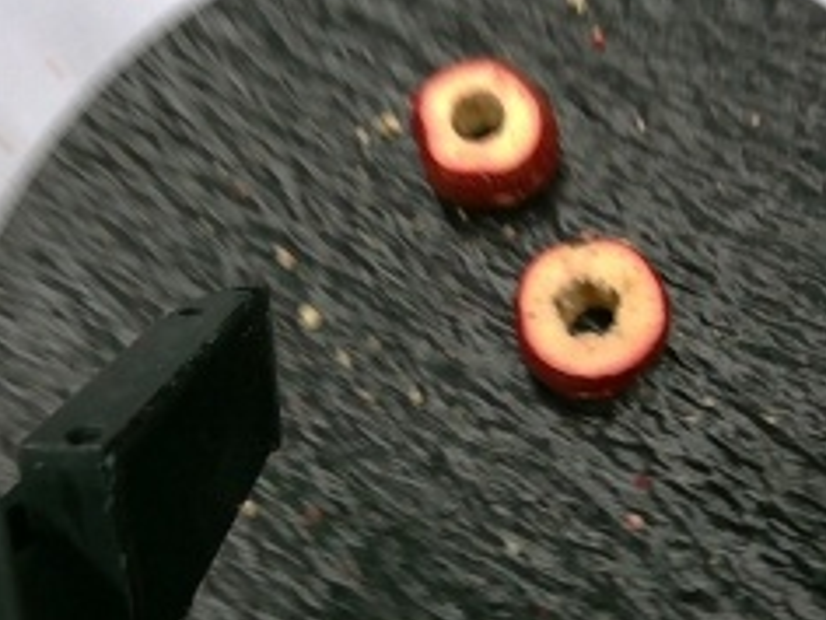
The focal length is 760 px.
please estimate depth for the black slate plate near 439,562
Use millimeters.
approx. 143 mm
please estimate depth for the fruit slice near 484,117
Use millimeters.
approx. 156 mm
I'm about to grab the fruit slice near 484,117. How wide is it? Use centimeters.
approx. 3 cm
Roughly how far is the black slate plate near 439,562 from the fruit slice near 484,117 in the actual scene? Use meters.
approx. 0.09 m
